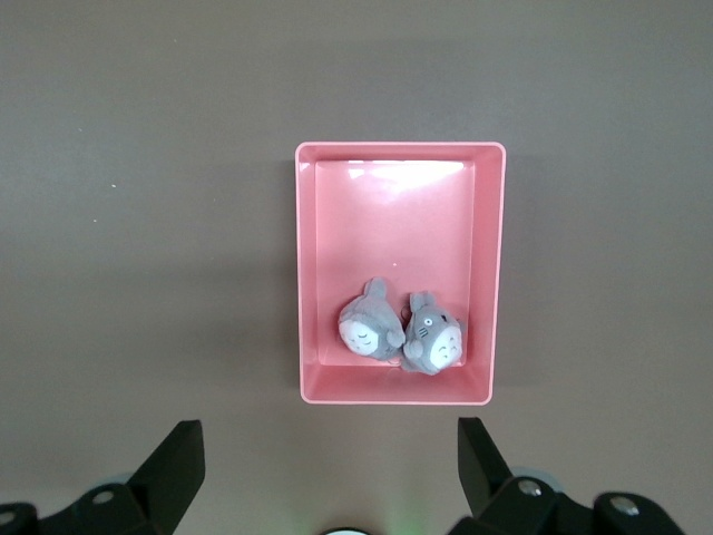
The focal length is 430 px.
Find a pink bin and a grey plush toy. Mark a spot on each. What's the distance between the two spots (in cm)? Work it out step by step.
Pink bin: pixel (407, 214), depth ≈ 60.0 cm
Grey plush toy: pixel (370, 326), depth ≈ 55.2 cm
Difference across the image ≈ 15.7 cm
Depth difference = 60.0 - 55.2 = 4.8 cm
Distance = sqrt(difference across the image^2 + depth difference^2) = sqrt(15.7^2 + 4.8^2) = 16.4 cm
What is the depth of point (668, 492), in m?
0.66
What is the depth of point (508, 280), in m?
0.61
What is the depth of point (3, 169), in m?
0.60
